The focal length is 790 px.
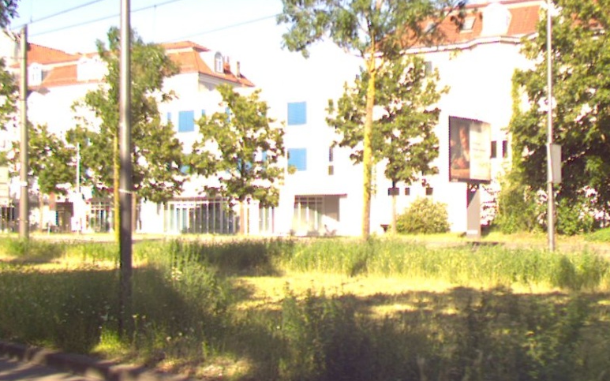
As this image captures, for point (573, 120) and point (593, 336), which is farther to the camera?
point (573, 120)

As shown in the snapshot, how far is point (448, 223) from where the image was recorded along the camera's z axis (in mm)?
53482

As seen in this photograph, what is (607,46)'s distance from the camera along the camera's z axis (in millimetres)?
27512

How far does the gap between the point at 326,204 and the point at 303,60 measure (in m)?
39.8

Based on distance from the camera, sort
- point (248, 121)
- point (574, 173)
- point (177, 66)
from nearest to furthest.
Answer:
point (177, 66) < point (574, 173) < point (248, 121)

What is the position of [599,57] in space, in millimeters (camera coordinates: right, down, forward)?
(11044, -4812, 28954)

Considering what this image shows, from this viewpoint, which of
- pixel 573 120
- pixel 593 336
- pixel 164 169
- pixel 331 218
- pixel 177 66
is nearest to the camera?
pixel 593 336

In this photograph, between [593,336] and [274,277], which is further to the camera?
[274,277]

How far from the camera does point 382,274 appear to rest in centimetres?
1607

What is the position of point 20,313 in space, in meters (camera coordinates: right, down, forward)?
(-3.16, 1.34, 8.95)

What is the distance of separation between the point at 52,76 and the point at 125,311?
75.7m

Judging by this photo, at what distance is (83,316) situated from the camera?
8.32m

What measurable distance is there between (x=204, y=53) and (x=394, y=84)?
4044 centimetres

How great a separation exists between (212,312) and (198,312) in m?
0.35

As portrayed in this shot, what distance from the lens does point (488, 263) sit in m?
14.6

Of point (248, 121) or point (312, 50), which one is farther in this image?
point (248, 121)

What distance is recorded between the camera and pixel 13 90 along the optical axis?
32.5 m

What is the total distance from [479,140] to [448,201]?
61.1ft

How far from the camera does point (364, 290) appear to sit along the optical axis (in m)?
14.4

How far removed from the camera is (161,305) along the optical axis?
7.88 m

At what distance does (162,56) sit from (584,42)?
60.5 feet

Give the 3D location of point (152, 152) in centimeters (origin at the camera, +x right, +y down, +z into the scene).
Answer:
(-938, -230, 4957)

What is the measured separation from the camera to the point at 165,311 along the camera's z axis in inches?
307
